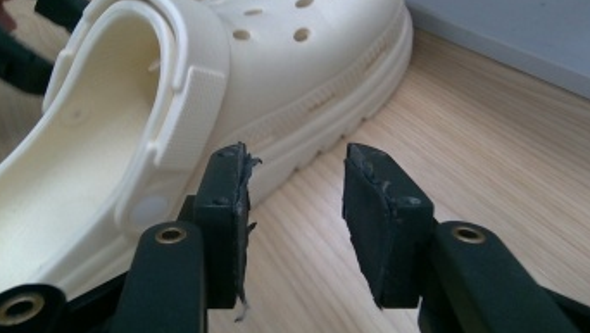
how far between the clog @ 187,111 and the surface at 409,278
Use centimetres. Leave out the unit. 8.4
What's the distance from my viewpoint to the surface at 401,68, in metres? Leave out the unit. 0.202
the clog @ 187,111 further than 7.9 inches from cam No.
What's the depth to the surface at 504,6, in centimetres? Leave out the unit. 22.0
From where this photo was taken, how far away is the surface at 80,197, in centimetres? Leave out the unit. 17.7
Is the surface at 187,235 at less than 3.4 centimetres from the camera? No.
